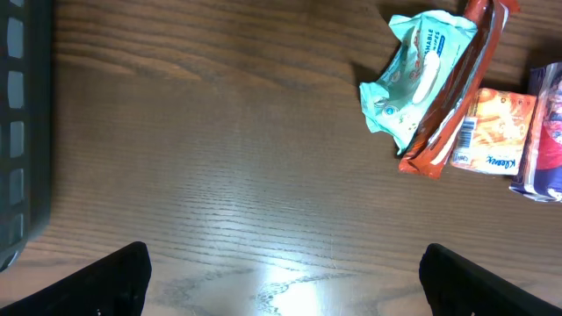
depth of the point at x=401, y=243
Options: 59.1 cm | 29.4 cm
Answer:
29.4 cm
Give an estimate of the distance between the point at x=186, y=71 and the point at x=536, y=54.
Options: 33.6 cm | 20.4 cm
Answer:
33.6 cm
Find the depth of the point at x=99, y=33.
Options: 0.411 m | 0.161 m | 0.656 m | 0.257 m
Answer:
0.257 m
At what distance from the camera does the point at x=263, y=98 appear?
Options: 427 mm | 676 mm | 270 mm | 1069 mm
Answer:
270 mm
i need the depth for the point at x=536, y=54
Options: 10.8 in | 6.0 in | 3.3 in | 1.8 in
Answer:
10.8 in
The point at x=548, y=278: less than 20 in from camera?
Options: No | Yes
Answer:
Yes
